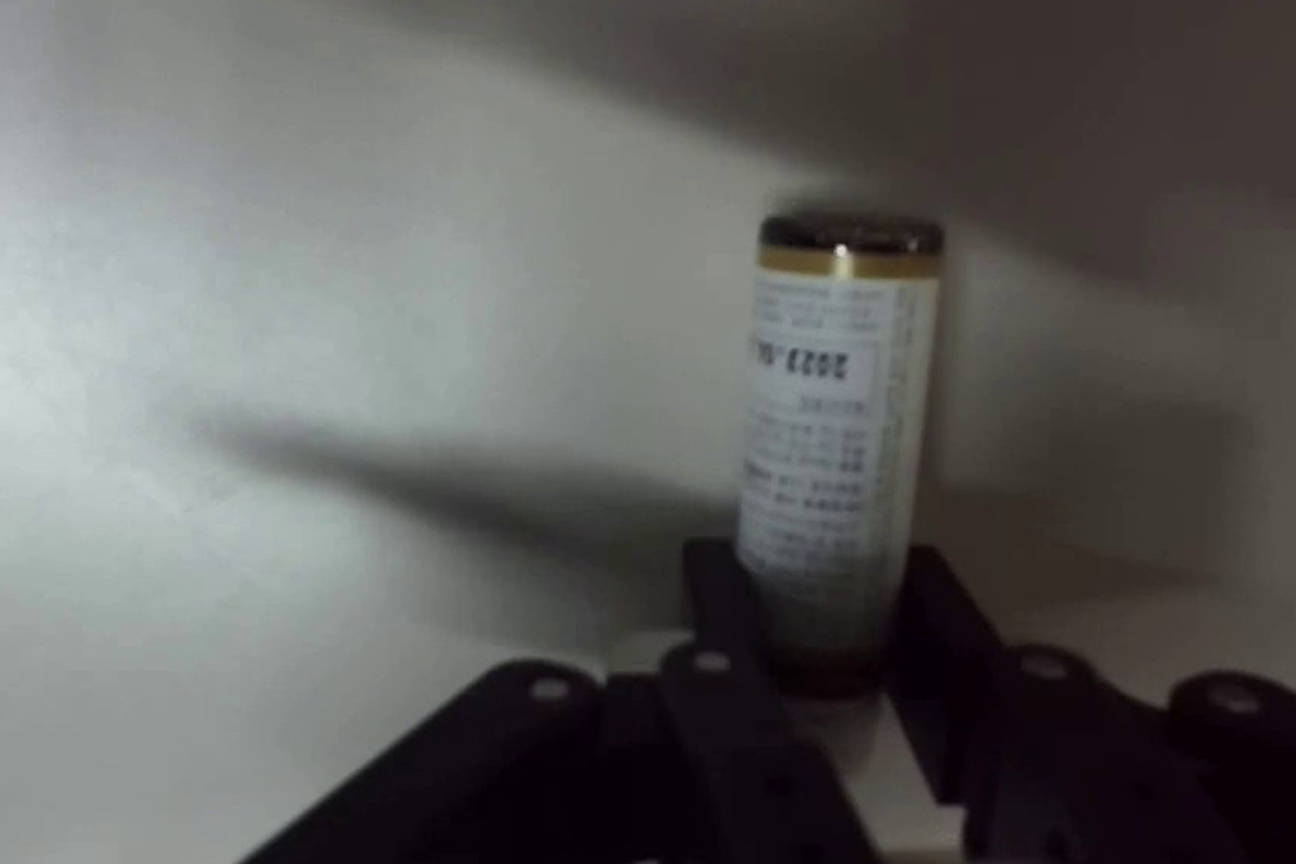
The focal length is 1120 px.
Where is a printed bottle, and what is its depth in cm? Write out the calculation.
Position in the image: (837, 394)
Edges: (815, 672), (853, 211)
Size in pixels = sqrt((853 - 815)^2 + (672 - 211)^2) = 463 px
True size ≈ 6.1 cm
Distance from the camera = focal length * true size / size in pixels = 1120 * 6.1 / 463 = 14.8 cm
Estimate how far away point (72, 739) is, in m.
0.172
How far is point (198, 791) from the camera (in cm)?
17.7
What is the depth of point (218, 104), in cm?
15.1
